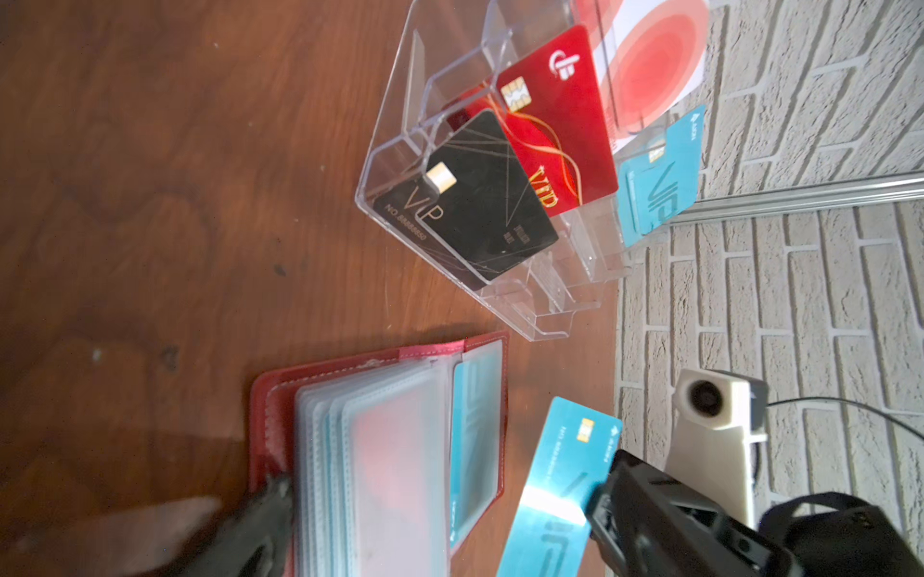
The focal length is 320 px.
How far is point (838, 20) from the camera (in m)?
0.376
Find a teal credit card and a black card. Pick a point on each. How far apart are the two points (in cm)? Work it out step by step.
Teal credit card: at (550, 532), depth: about 15.6 cm
Black card: at (489, 217), depth: about 14.7 cm
Offset across the image: about 14.3 cm
Depth offset = 15.6 - 14.7 = 0.9 cm
Total distance = sqrt(offset across the image^2 + depth offset^2) = sqrt(14.3^2 + 0.9^2) = 14.3 cm
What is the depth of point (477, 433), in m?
0.178
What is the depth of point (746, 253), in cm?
66.0
